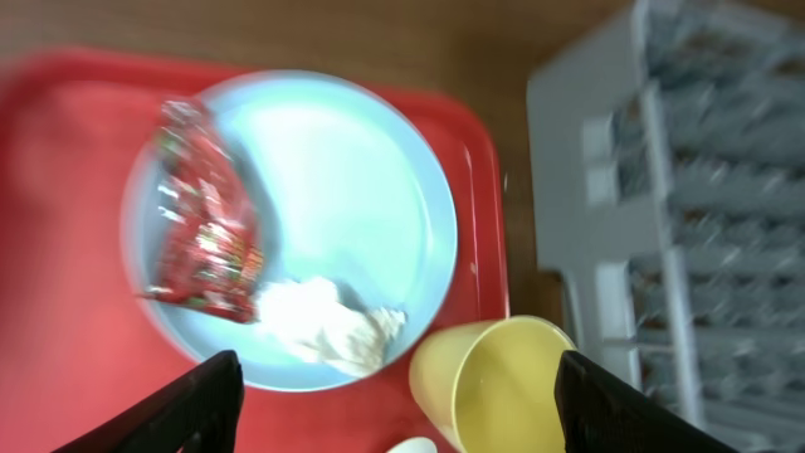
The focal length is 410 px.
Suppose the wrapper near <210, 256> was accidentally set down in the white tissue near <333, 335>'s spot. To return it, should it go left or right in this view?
left
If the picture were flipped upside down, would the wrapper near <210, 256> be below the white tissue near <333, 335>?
yes
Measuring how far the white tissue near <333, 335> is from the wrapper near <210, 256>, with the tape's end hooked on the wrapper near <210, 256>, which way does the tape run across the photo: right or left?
right
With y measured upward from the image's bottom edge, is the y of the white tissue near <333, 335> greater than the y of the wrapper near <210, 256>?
no
